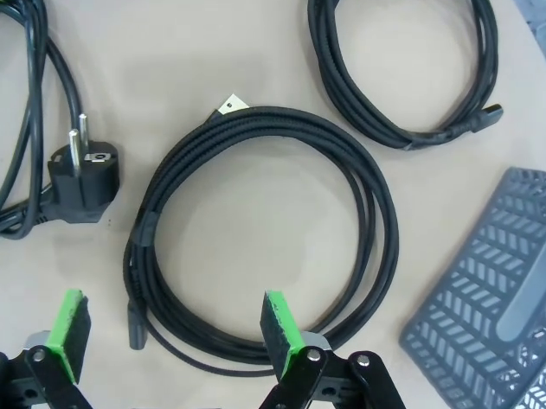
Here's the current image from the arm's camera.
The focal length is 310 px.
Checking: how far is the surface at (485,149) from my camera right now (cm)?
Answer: 21.1cm
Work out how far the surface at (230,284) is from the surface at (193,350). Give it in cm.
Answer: 5.9cm
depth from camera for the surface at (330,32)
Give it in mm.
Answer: 155mm
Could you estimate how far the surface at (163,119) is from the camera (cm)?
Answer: 16.0cm
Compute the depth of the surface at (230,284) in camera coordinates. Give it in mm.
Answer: 192mm
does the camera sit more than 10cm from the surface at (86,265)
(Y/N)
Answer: Y
